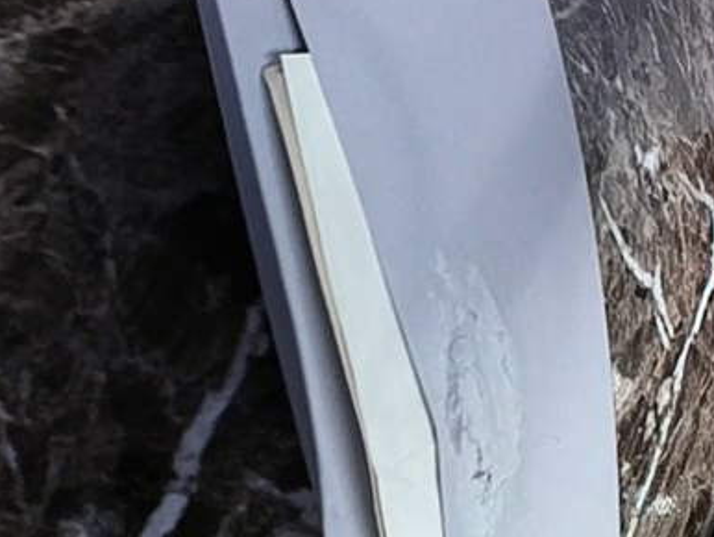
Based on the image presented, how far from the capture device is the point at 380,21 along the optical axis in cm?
12.7

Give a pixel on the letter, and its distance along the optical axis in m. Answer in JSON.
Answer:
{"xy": [350, 306], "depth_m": 0.121}

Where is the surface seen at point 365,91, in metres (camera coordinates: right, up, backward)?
(0.002, 0.035, -0.124)

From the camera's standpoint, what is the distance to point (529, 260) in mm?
159

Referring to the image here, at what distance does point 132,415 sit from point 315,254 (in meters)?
0.044

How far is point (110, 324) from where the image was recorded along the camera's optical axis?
0.101m

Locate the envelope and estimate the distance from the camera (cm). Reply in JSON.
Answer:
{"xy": [498, 197], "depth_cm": 15.1}

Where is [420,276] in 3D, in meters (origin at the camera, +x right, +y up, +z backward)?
(0.013, -0.002, -0.133)

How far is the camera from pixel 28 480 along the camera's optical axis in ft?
0.302

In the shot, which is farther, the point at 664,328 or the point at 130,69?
the point at 664,328

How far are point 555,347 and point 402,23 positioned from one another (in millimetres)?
94

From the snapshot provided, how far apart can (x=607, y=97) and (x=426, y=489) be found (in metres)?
0.134

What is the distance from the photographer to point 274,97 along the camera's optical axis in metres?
0.110

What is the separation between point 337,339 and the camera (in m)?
0.120

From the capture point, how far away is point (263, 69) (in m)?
0.108

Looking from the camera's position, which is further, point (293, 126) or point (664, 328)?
point (664, 328)

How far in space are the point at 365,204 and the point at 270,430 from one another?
47mm

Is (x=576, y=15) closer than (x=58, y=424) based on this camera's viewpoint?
No

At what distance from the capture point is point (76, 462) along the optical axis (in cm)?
9.7
